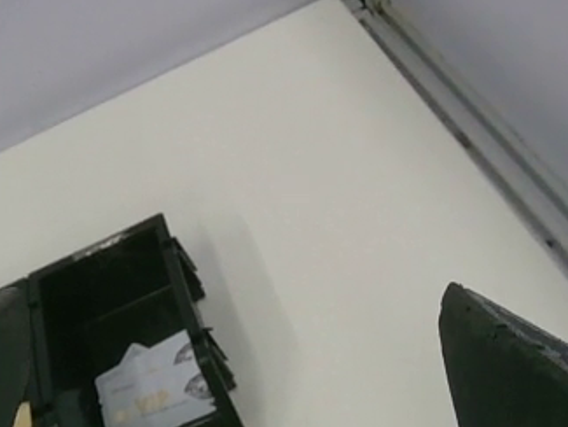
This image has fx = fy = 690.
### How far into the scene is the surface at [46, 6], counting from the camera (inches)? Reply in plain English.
The surface at [46, 6] is at a depth of 27.8 in.

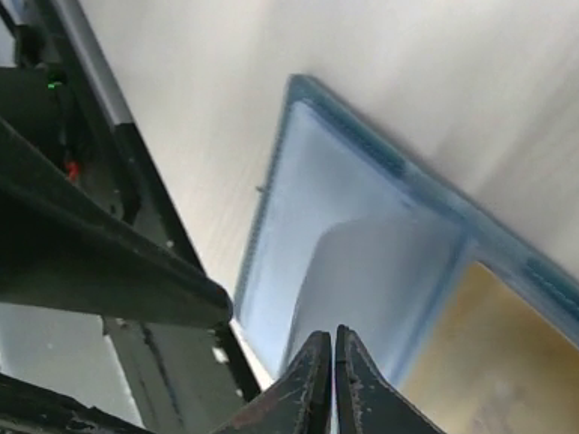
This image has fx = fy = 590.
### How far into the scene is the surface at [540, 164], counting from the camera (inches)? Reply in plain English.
The surface at [540, 164] is at a depth of 5.0 in.

